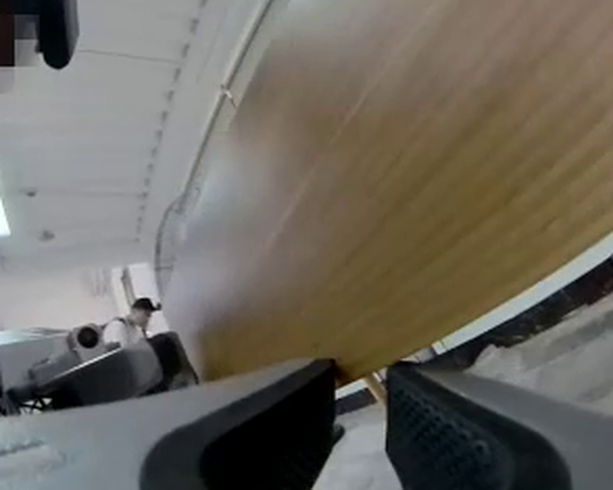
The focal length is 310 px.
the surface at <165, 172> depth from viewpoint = 3.15 m
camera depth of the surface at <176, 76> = 2.45 m
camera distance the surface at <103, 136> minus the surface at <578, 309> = 1.84 m
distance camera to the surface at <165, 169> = 3.14 m
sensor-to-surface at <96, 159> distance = 2.76 m
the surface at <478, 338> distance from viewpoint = 1.04 m
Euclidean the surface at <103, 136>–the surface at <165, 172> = 0.72 m
